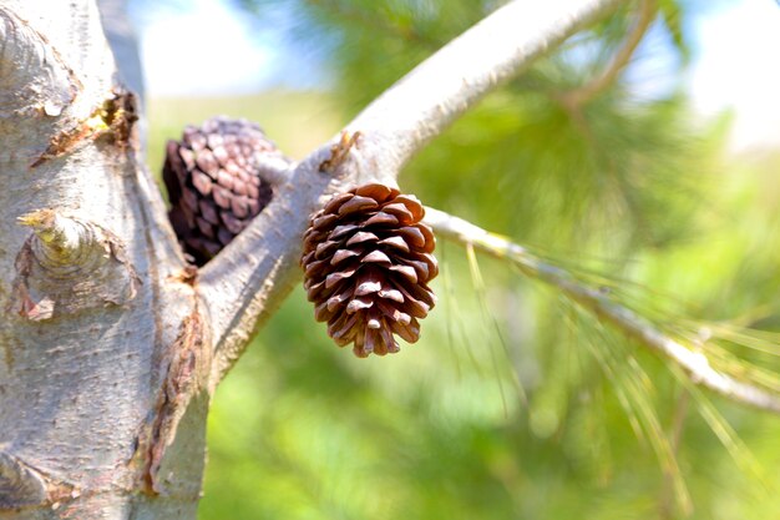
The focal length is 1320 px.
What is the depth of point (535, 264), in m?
0.664
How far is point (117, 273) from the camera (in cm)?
58.5
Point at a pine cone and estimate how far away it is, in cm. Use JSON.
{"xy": [370, 268], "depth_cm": 57.0}
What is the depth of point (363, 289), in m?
0.556
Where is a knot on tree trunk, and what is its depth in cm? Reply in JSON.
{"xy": [69, 267], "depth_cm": 56.9}
